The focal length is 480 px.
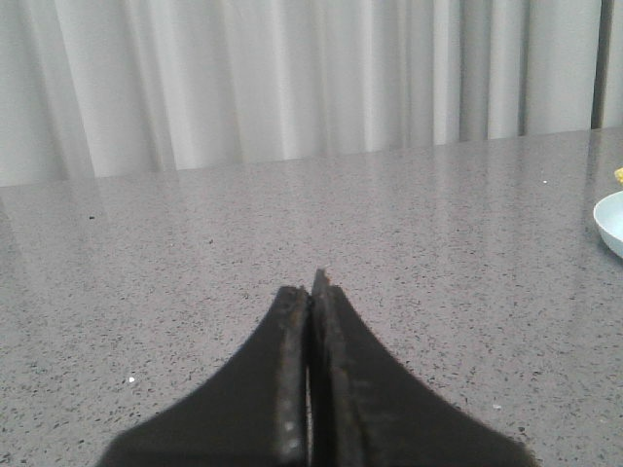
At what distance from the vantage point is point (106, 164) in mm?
736

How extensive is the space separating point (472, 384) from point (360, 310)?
9.0cm

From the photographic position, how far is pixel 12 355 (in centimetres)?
30.2

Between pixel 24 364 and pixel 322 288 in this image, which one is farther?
pixel 24 364

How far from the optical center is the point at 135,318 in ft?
1.081

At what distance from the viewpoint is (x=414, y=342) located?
274 mm

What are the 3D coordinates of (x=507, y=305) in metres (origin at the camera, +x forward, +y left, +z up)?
(0.301, -0.123, -0.059)

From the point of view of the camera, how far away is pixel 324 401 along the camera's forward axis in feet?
0.278

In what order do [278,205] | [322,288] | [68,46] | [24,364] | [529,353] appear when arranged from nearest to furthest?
[322,288]
[529,353]
[24,364]
[278,205]
[68,46]

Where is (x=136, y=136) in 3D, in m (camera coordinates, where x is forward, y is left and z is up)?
(0.731, 0.268, 0.115)

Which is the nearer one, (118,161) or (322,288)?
(322,288)

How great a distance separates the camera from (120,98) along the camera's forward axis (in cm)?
70.7

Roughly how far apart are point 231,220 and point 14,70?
445 millimetres

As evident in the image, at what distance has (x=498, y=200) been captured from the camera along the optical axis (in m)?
0.477

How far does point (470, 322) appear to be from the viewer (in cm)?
28.8

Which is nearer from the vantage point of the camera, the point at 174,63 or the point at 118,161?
the point at 174,63

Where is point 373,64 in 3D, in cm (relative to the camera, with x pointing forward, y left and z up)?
(69.1, -8.8, 21.3)

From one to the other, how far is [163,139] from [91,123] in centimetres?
10.3

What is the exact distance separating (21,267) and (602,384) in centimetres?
45.3

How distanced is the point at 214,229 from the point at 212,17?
354 millimetres

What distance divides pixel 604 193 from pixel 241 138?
1.590ft

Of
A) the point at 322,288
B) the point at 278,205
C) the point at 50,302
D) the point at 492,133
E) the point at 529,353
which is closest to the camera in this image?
the point at 322,288

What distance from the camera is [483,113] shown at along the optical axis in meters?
0.722
